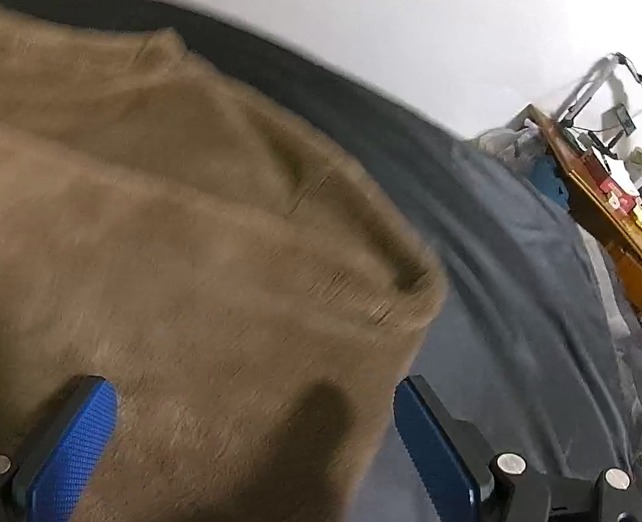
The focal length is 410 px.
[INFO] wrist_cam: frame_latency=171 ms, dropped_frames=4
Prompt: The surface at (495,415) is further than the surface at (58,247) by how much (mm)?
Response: 78 mm.

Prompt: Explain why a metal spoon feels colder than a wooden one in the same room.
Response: Metal conducts heat away from your hand faster than wood does.

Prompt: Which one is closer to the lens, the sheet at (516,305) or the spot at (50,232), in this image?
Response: The spot at (50,232).

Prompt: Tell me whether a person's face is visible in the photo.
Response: No, none is visible.

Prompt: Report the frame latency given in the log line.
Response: 171 ms

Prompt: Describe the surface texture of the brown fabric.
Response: Soft and fuzzy

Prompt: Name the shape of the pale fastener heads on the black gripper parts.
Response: Round

